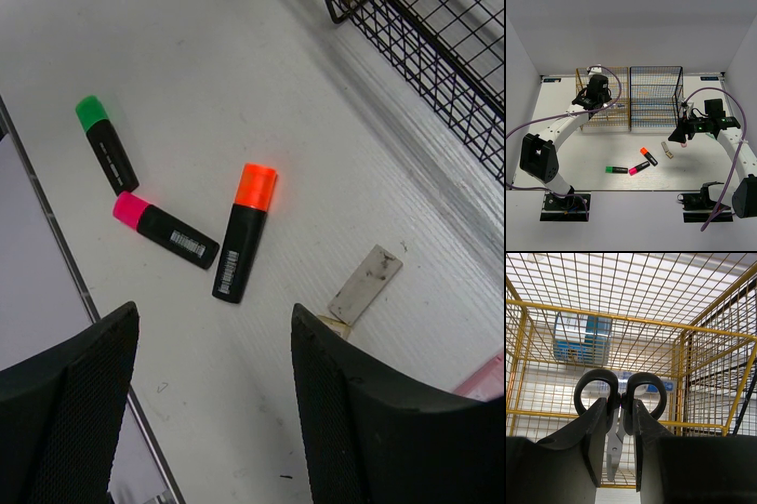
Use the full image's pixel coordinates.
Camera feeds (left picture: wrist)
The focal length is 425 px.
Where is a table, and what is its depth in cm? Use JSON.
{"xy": [211, 88], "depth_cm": 35.8}
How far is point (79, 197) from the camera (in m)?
0.415
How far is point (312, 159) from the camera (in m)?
0.313
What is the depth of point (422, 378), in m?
0.268
